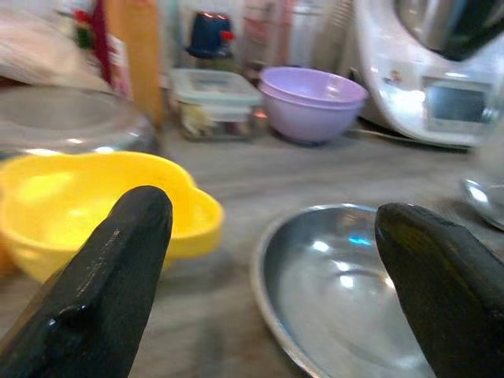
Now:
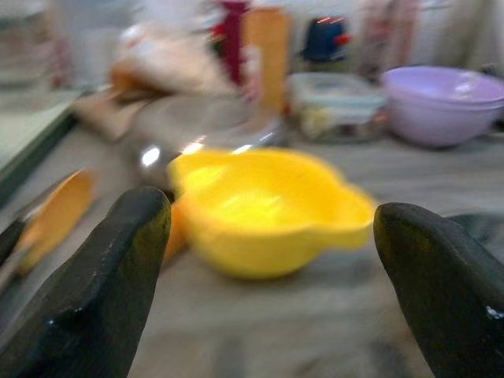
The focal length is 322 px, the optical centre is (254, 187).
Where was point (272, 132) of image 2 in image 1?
[138, 132]
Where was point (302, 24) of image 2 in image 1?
[186, 17]
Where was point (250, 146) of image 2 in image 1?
[109, 148]
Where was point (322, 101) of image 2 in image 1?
[199, 99]
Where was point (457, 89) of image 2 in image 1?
[324, 90]
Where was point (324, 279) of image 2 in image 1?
[183, 286]
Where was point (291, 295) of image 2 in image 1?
hidden
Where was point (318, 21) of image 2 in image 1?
[201, 16]
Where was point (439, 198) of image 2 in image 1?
[307, 193]
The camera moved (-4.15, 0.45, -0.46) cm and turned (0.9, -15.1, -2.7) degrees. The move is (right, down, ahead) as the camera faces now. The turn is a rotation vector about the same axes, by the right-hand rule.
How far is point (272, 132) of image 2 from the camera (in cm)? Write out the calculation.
Same point in image 1: (138, 132)
Lens distortion: small
Without the rotation = (138, 132) rotated by (-0.9, 15.1, 2.7) degrees = (230, 137)
Parallax in x = 230 - 272 = -42 px
Pixels from centre = 230 - 254 = -24 px
Depth = (focal length * move right - pixels from centre * move ahead) / parallax = (322 * (-4.15) - (-24) * (-0.46)) / (-42) = (-1336.3 - 11.04) / (-42) = -1347.34 / (-42) = 32.1 cm
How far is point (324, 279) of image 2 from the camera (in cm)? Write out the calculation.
Same point in image 1: (183, 286)
Lens distortion: small
Without the rotation = (183, 286) rotated by (-0.9, 15.1, 2.7) degrees = (264, 288)
Parallax in x = 264 - 324 = -60 px
Pixels from centre = 264 - 254 = 10 px
Depth = (focal length * move right - pixels from centre * move ahead) / parallax = (322 * (-4.15) - 10 * (-0.46)) / (-60) = (-1336.3 - (-4.6)) / (-60) = -1331.7 / (-60) = 22.2 cm
